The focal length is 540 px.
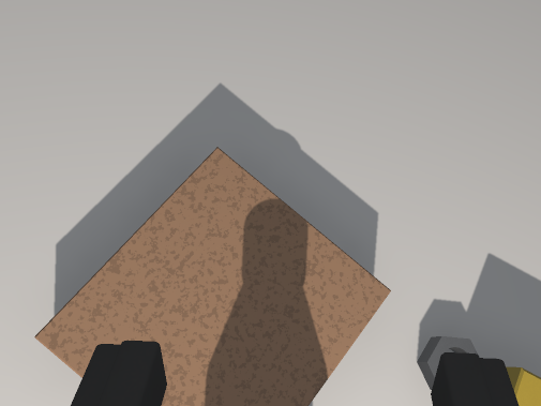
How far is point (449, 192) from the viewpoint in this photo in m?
0.37

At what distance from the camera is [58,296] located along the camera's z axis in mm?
321

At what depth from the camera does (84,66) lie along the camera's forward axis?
1.181ft

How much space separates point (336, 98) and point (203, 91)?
92 millimetres

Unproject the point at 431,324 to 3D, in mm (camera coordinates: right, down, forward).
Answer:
(104, 78, 342)

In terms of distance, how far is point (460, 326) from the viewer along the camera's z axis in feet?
1.13

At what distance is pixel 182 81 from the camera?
36.6 cm

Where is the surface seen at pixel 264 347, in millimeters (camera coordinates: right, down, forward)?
(-3, 77, 290)

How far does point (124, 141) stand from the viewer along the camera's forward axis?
1.148 feet

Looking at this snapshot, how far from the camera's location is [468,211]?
0.37 metres

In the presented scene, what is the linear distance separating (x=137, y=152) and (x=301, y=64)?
12.9cm

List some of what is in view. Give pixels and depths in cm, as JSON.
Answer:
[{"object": "box", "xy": [224, 311], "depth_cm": 29.2}, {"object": "nut", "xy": [436, 349], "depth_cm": 32.1}]

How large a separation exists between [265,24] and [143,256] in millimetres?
192

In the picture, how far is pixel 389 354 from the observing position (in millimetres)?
334
